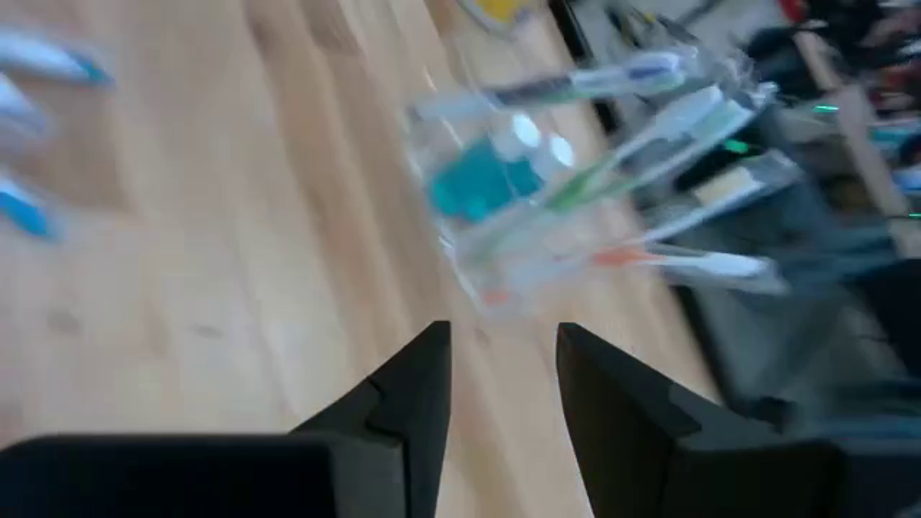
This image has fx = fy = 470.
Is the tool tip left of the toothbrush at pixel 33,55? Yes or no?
no

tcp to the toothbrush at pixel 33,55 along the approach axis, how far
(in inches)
5.5 inches

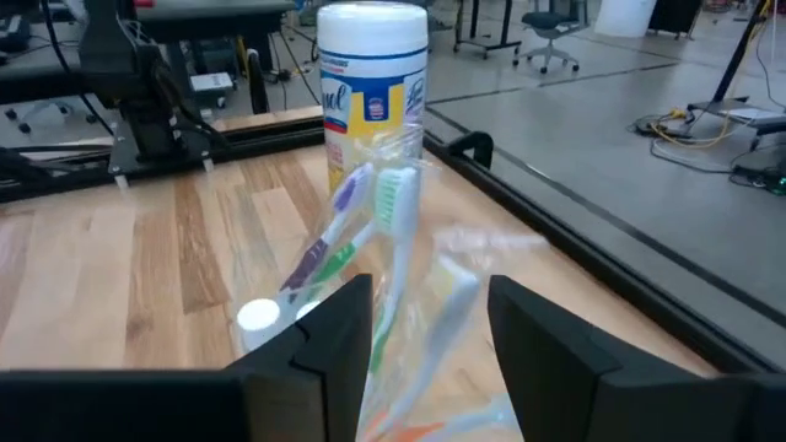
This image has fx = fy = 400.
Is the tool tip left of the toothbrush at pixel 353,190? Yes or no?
no

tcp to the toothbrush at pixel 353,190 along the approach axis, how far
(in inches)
3.9 inches

